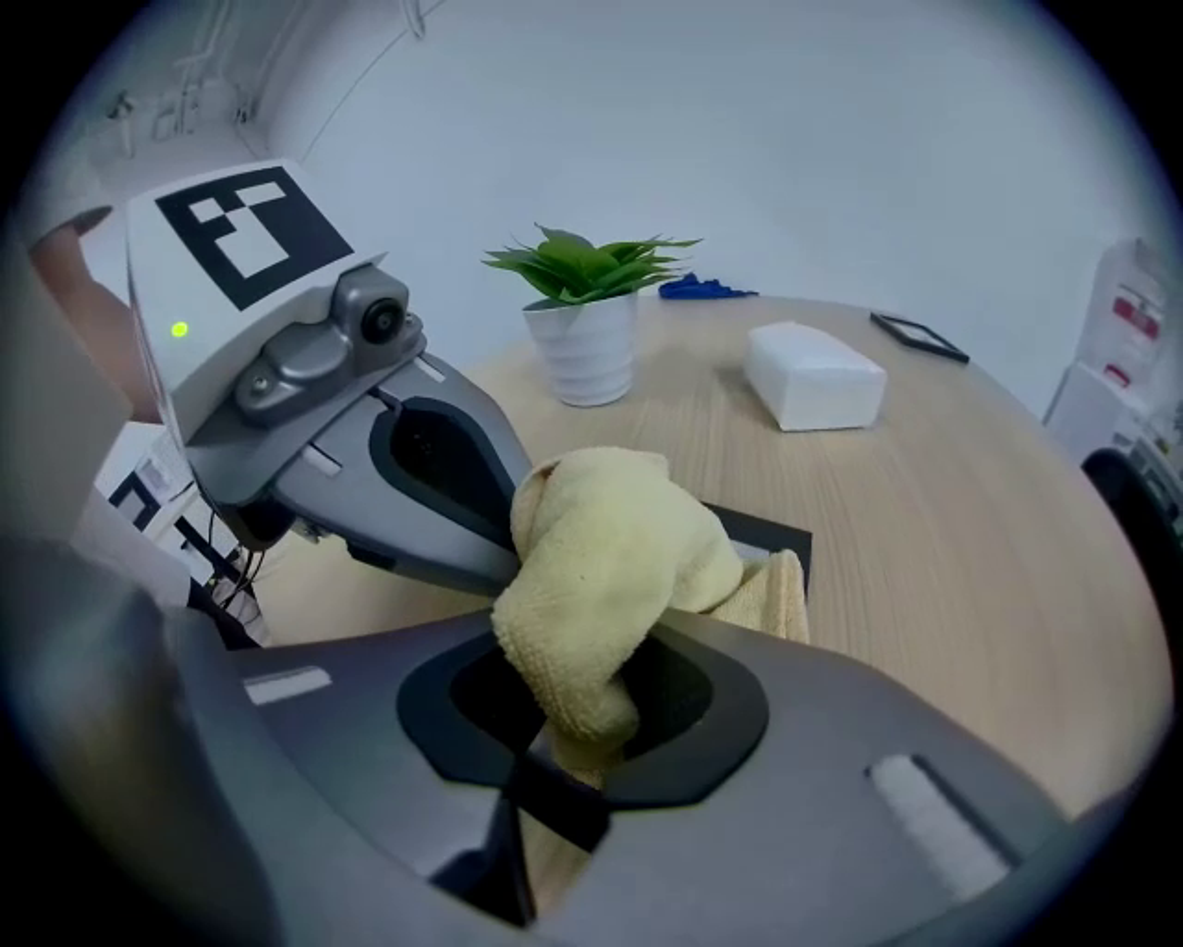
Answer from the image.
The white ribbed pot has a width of 8 cm.
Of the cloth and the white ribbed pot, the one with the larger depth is the white ribbed pot.
